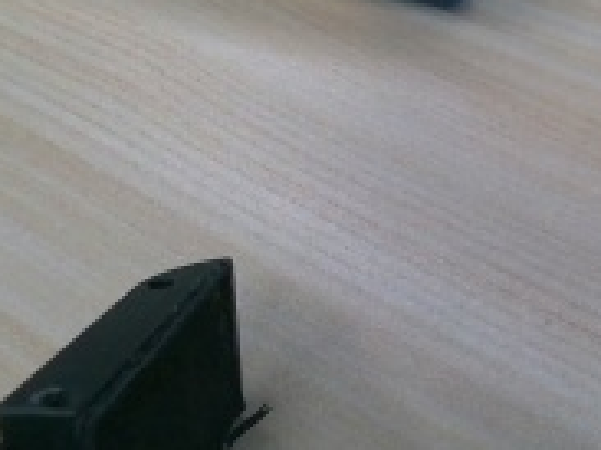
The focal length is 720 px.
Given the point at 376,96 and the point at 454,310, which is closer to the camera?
the point at 454,310

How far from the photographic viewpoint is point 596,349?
0.327 ft

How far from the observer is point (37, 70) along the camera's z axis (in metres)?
0.148

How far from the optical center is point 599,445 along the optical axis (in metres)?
0.093

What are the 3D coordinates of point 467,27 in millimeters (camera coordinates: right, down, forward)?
(33, -38, 136)

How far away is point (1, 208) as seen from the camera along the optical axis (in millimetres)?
132

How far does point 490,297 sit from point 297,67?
0.194 ft

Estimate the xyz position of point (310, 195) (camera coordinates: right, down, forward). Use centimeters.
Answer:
(0.2, -0.5, 12.3)

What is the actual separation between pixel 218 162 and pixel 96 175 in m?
0.021

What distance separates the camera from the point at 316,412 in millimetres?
103

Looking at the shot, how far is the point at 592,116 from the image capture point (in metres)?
0.121

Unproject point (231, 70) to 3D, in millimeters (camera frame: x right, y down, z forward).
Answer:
(-12, -29, 140)

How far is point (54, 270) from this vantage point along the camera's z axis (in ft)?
0.405

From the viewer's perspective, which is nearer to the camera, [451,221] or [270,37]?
[451,221]

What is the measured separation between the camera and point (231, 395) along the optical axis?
10.1cm

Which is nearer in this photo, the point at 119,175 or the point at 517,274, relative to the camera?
the point at 517,274

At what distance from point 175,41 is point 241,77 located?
1.7cm

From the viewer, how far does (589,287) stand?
10.5 centimetres

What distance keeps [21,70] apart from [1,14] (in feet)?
0.056
